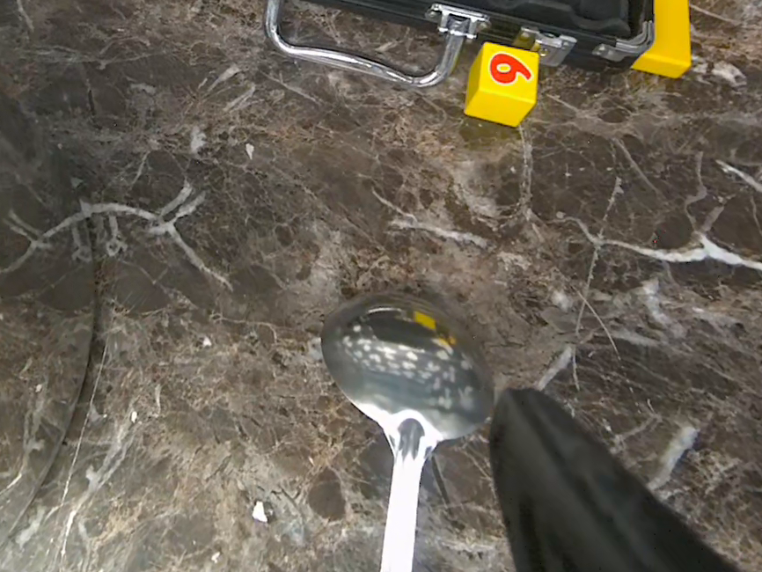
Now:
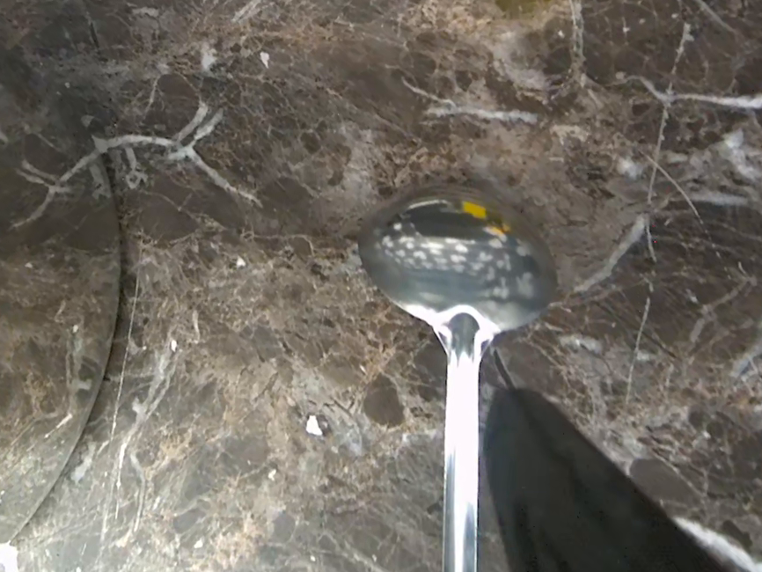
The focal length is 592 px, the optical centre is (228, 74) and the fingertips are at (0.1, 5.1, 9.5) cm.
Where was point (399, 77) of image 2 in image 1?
[369, 187]
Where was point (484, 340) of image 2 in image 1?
[428, 445]
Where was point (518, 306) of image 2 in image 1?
[459, 417]
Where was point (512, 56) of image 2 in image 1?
[470, 183]
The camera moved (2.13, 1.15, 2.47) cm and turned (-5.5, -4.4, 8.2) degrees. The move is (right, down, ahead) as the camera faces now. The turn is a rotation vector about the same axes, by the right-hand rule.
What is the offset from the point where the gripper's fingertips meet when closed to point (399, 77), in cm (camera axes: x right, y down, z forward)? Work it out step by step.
In image 1: (369, 187)
Lens distortion: small, but non-square pixels can throw off triangulation
Estimated depth ≈ 28.2 cm
Right of the camera = (x - centre x) · depth / focal length = (399 - 228) · 28.2 / 592 = 8.1 cm
Down from the camera = (y - centre y) · depth / focal length = (77 - 74) · 28.2 / 592 = 0.1 cm
From the fingertips = (right, down, depth) - fingertips = (8.1, 0.1, 28.2) - (0.1, 5.1, 9.5) = (8.0, -5.0, 18.7) cm
Between the fingers? no
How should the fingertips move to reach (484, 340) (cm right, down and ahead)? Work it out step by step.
In image 1: (428, 445)
Lens distortion: small, but non-square pixels can throw off triangulation
Estimated depth ≈ 21.0 cm
Right of the camera ≈ 9.1 cm
Down from the camera ≈ 8.8 cm
From the fingertips = (right, down, depth) - fingertips = (9.1, 8.8, 21.0) - (0.1, 5.1, 9.5) = (9.0, 3.7, 11.5) cm
Between the fingers? no
